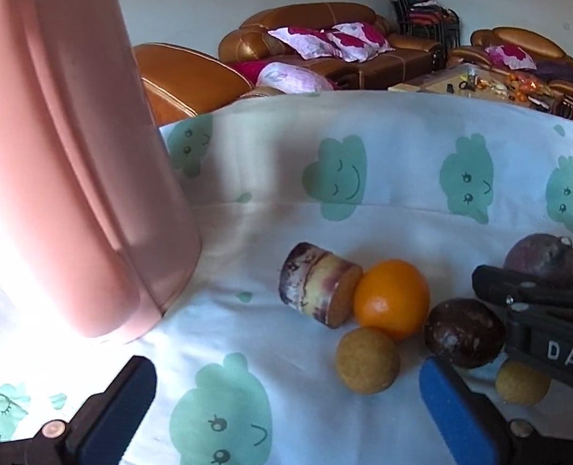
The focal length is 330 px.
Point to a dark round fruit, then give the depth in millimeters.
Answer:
[465, 332], 119 millimeters

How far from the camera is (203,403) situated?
127 mm

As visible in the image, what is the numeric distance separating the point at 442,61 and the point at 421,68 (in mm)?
642

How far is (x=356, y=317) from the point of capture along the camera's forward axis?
140 mm

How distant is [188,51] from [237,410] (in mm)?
1146

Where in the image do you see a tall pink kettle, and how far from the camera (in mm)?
[38,125], 89 mm

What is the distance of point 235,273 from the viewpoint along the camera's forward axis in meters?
0.187

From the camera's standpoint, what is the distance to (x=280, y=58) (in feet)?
6.491

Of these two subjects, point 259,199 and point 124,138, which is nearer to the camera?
point 124,138

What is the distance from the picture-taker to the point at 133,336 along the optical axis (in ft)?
0.509

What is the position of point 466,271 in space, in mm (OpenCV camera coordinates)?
(104, 20, 169)

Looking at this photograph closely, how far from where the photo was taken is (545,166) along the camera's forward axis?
189 millimetres

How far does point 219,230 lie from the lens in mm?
219

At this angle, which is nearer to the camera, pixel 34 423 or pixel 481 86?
pixel 34 423

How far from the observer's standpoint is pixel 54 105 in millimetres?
92

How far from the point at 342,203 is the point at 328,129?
0.173ft

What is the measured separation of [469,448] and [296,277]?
10.0 centimetres

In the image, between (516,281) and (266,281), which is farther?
(266,281)

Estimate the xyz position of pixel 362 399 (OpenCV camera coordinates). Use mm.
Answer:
(32, 69, 122)
